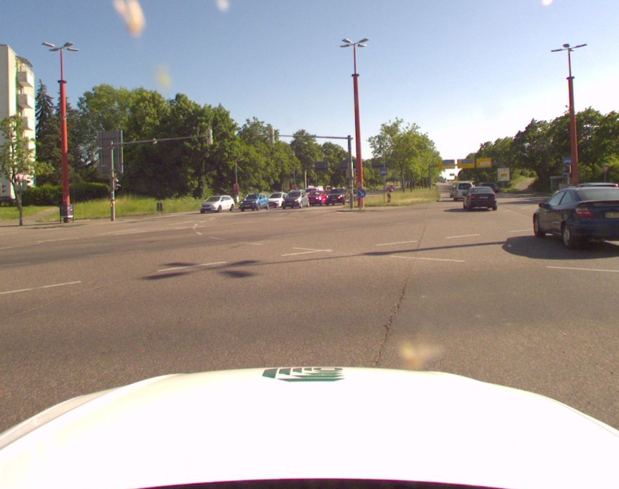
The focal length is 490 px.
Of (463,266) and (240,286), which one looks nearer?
(240,286)

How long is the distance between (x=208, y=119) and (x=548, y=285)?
5295 cm

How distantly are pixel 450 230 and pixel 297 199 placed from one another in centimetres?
2590

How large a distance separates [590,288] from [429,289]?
7.31 feet

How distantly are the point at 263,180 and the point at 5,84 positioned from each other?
37.2 metres

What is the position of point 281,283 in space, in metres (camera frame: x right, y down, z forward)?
(-0.46, 0.58, 7.80)

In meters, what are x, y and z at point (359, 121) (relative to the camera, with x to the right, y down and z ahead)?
(3.73, -9.29, 36.82)

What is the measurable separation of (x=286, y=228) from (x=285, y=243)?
5440mm

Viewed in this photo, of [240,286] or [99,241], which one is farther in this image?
[99,241]

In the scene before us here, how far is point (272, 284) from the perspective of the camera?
25.7 feet

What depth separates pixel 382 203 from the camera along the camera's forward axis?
38416mm

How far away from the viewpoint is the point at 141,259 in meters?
11.0

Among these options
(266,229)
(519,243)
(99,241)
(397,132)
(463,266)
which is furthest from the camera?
(397,132)

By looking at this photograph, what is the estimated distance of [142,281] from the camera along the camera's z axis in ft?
27.1

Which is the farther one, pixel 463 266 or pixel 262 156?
pixel 262 156

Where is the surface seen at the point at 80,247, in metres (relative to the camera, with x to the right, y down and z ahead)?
(-6.82, 0.06, 14.47)

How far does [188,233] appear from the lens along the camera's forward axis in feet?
60.0

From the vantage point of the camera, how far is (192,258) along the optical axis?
10.9m

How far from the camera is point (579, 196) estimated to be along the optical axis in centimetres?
1097

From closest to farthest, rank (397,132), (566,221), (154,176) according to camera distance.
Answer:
1. (566,221)
2. (154,176)
3. (397,132)

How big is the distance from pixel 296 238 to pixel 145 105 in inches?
2572

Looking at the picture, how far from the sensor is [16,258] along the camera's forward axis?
12288 mm

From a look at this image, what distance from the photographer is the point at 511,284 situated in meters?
7.45
